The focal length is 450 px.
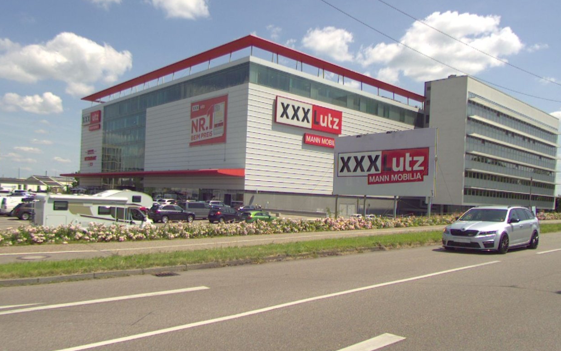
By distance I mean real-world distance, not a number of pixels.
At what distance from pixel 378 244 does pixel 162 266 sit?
7.63 metres

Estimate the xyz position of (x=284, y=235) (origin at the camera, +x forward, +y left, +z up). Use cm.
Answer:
(1694, -15, -218)

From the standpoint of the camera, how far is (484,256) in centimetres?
1267

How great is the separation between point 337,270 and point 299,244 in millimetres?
3293

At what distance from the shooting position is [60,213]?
24.3 m

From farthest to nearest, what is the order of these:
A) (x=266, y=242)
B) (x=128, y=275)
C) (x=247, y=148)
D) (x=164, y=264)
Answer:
(x=247, y=148) → (x=266, y=242) → (x=164, y=264) → (x=128, y=275)

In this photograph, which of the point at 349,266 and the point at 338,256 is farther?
the point at 338,256

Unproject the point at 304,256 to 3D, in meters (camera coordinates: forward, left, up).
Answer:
(11.95, -0.63, -2.08)

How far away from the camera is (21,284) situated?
25.4 feet

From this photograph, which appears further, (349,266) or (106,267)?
(349,266)

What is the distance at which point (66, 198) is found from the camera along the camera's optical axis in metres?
24.4

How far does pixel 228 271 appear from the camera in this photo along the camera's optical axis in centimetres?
939

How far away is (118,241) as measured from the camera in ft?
45.5

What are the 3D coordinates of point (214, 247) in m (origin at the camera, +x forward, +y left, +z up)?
(11.60, 1.72, -1.81)

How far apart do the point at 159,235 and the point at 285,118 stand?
65.7 m

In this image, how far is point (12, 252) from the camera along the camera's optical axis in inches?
428

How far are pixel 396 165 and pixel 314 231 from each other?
44.4ft

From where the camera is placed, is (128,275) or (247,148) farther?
(247,148)

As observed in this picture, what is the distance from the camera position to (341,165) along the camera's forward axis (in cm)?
3412

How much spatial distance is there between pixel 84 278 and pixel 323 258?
594 cm

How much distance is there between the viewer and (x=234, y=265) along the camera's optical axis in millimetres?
10365

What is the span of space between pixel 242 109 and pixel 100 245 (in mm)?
63767

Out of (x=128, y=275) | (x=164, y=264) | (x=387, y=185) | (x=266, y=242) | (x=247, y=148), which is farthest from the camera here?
(x=247, y=148)
